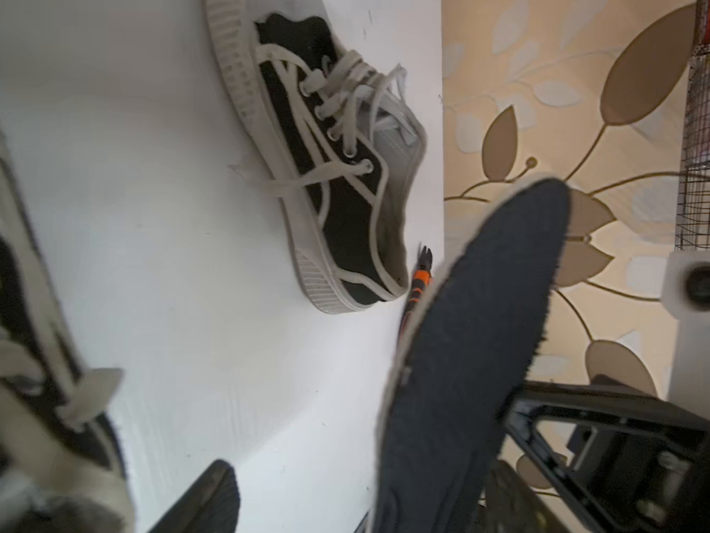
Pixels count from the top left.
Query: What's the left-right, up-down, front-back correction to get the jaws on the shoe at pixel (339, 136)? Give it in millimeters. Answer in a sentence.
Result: The move that takes the tool tip to the shoe at pixel (339, 136), in its own frame, is 14 mm left, 60 mm up and 181 mm forward.
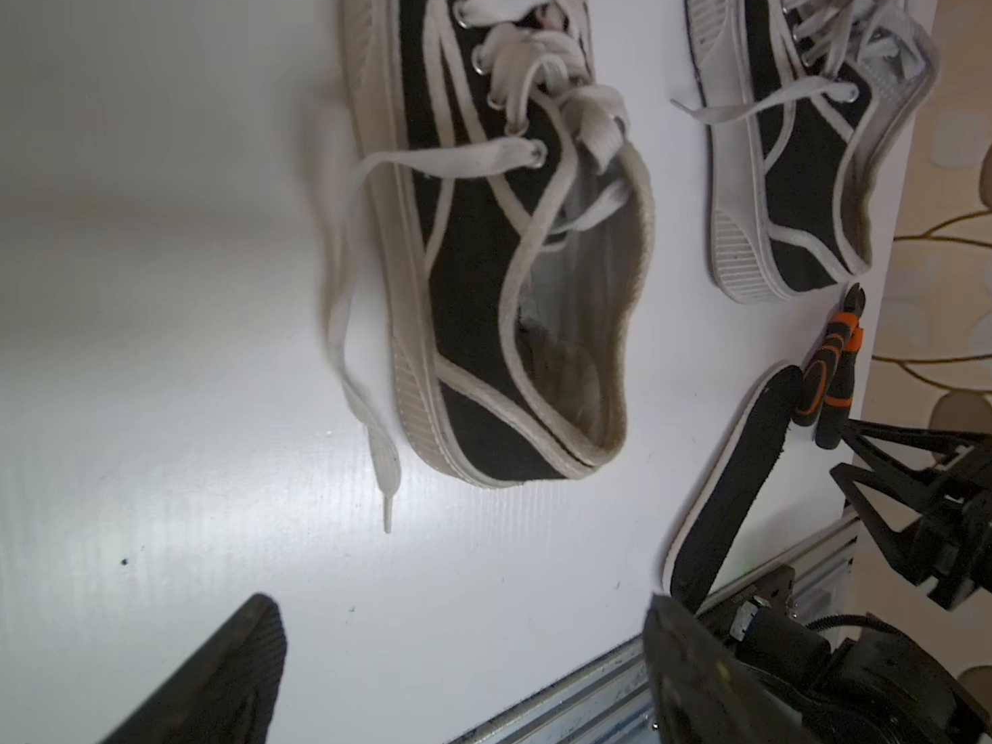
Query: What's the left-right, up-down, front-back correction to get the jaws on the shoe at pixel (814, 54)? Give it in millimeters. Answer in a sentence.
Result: The move that takes the tool tip to the shoe at pixel (814, 54), in its own frame, is 193 mm right, 118 mm up and 229 mm forward.
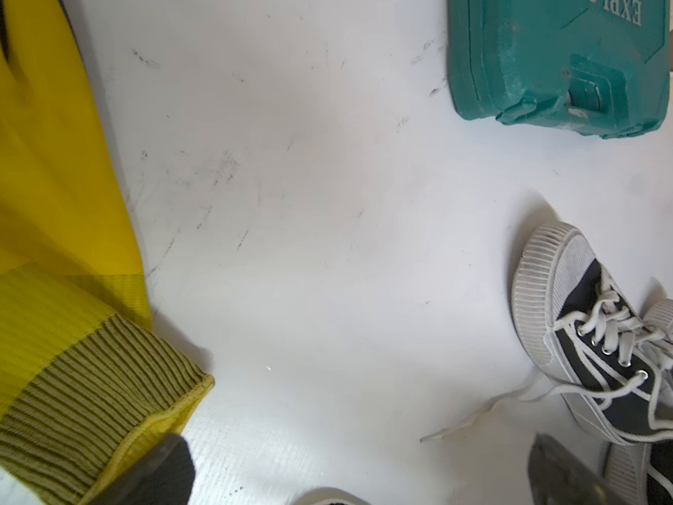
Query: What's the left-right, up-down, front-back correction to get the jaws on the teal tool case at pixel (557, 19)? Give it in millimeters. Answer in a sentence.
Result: The move that takes the tool tip to the teal tool case, in its own frame, is 135 mm right, 119 mm up and 214 mm forward.
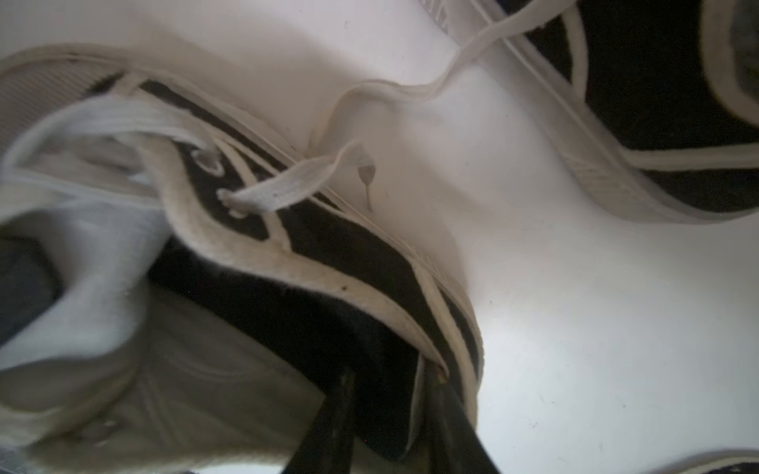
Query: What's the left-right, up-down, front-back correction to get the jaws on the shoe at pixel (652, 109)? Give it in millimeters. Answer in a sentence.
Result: The move that takes the tool tip to the shoe at pixel (652, 109), in its own frame, is 88 mm right, 83 mm up and 33 mm forward.
